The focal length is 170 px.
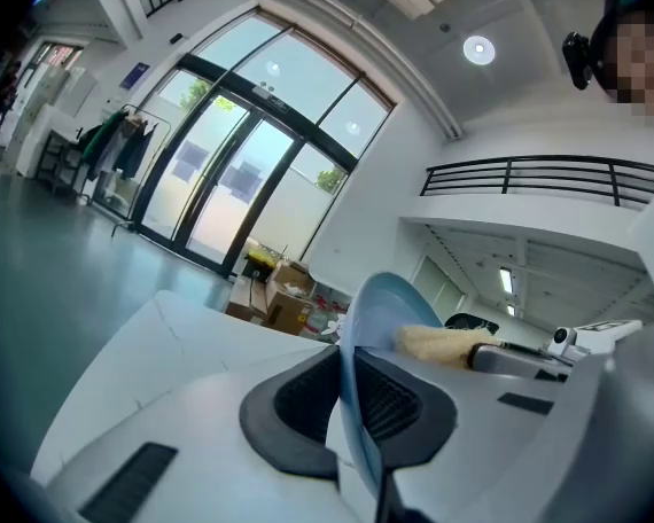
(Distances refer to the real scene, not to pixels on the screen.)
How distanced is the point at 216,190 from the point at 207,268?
1.11 metres

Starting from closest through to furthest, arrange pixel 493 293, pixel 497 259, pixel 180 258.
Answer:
pixel 180 258 → pixel 497 259 → pixel 493 293

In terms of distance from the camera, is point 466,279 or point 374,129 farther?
point 466,279

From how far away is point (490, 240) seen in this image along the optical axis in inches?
85.90

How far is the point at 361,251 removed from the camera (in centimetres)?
285.6

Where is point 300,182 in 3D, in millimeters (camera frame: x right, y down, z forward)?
(-429, -1219, 2551)

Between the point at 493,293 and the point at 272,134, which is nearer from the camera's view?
the point at 272,134

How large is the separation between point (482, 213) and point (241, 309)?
297.5 cm

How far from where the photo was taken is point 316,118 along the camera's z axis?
2.34 metres

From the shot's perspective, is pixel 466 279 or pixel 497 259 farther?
pixel 466 279

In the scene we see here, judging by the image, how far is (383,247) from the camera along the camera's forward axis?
2.99 meters

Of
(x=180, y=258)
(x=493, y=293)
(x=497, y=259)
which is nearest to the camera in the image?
(x=180, y=258)

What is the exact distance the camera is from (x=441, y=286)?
160.66 inches

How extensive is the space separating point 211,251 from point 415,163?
3.87 metres

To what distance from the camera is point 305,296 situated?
2.10m

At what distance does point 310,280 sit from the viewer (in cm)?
230.6

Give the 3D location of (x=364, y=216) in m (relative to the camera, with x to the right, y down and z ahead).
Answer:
(0.605, -0.746, 2.737)

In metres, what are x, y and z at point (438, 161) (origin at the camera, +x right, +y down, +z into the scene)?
(2.339, -2.157, 2.940)

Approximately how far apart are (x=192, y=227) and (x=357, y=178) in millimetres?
2550

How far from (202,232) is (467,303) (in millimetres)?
7150

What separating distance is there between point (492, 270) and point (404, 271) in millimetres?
2155

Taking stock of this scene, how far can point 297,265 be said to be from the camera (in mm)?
2278

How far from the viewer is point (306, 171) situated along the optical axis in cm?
254.8
